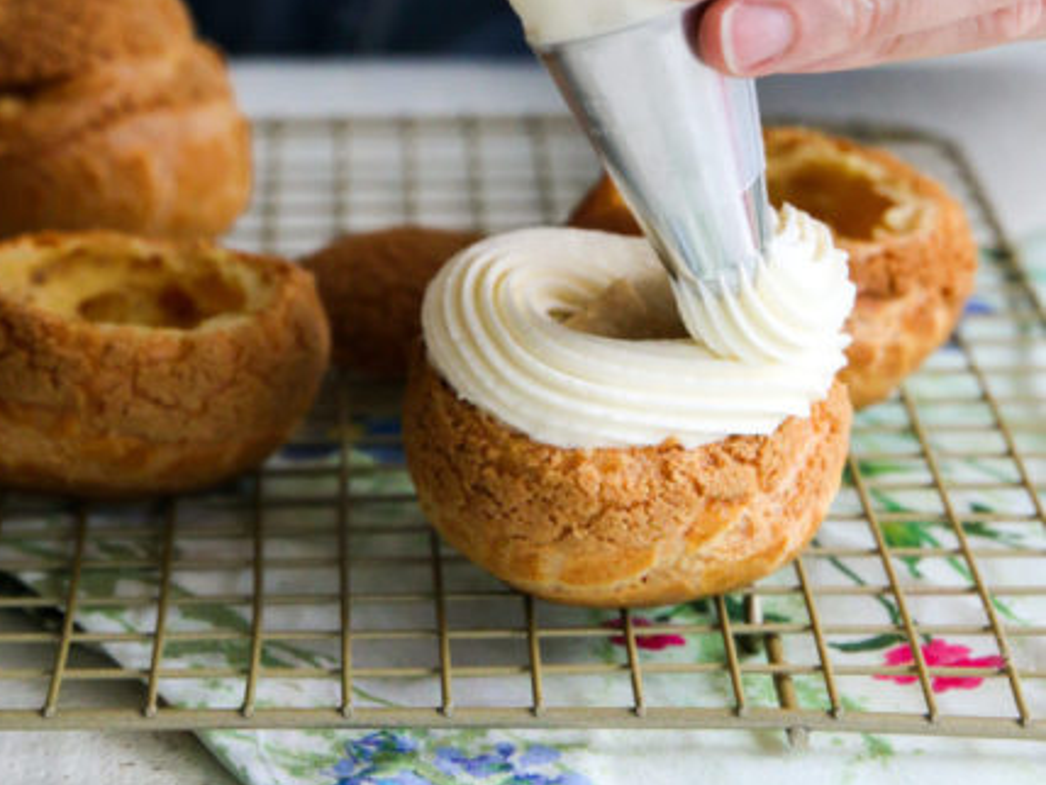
[request] Please tell me whether the spot at pixel [96, 23] or the cream puff with cream swirl located at [627, 413] is farther from the camera.
[reply] spot at pixel [96, 23]
[request] Estimate the distance between the camera and the spot at pixel [535, 508]. Measure in centimetres. A rough figure will do.
[reply] 46
[request] How far apart, point to point, are the spot at pixel [96, 23] and the cream puff with cream swirl located at [627, 413]? Measure in centimetres. A rough figure will do.
[reply] 19
[request] The spot at pixel [776, 303] — depth? Measure in centimetres. A rough figure will do.
[reply] 47
[request] Can you tell how far the metal piping tip is from the camera? Measure in centimetres. A rough figure will do.
[reply] 44
[request] How far apart, point to point, are the swirl of piped cream located at [637, 374] and the metal piping tip located at [674, 142]? Measure in centimetres. A rough figure will do.
[reply] 5
[request] How far does the camera sit from the swirl of piped cream? Measure in centimetres. A rough figure will do.
[reply] 47
